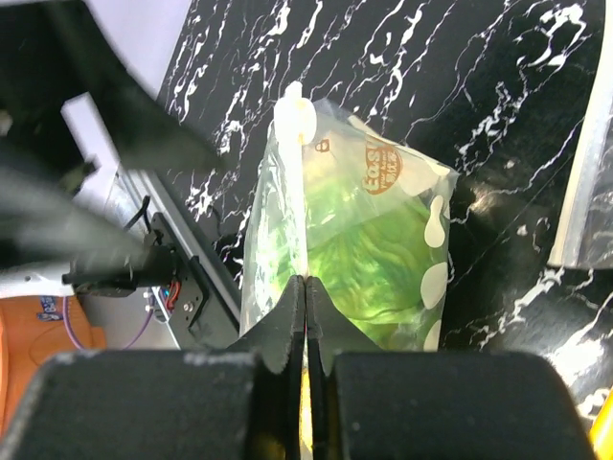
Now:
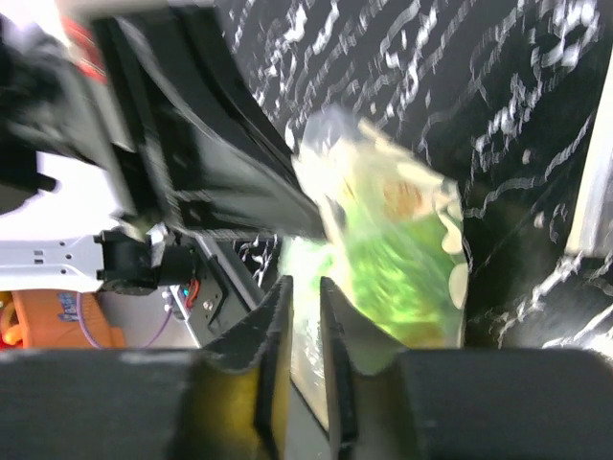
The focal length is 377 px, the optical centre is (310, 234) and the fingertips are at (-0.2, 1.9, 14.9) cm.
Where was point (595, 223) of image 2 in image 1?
[579, 234]
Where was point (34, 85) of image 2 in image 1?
out of view
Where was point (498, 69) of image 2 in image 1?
[483, 70]
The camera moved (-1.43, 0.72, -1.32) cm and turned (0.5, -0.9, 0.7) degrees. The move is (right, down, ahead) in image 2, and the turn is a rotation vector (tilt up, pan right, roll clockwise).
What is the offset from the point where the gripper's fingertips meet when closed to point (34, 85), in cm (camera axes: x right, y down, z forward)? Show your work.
In image 1: out of view, so can't triangulate
Depth by eye ~ 17.9 cm
Right of the camera ~ -13.3 cm
Down from the camera ~ -7.2 cm
From the fingertips = (right, down, depth) - fingertips = (-13.3, -7.2, 17.9) - (-0.2, 1.9, 14.9) = (-13.1, -9.1, 3.0) cm
Between the fingers? no
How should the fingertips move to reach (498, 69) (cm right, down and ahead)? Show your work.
In image 1: (483, 70)
Lens distortion: small
Corrected for the turn = (483, 70) rotated by (-0.5, 0.9, -0.7) degrees = (488, 71)
Shift in x = 488 - 498 = -10 px
Pixels from centre = 488 - 310 = 178 px
Depth = (focal length * move right - pixels from centre * move ahead) / shift = (377 * (-1.43) - 178 * (-1.32)) / (-10) = (-539.11 - (-234.96)) / (-10) = -304.15 / (-10) = 30.4 cm
Right of the camera ~ 15.4 cm
Down from the camera ~ -13.5 cm
From the fingertips = (right, down, depth) - fingertips = (15.4, -13.5, 30.4) - (-0.2, 1.9, 14.9) = (15.6, -15.4, 15.5) cm
Between the fingers? no
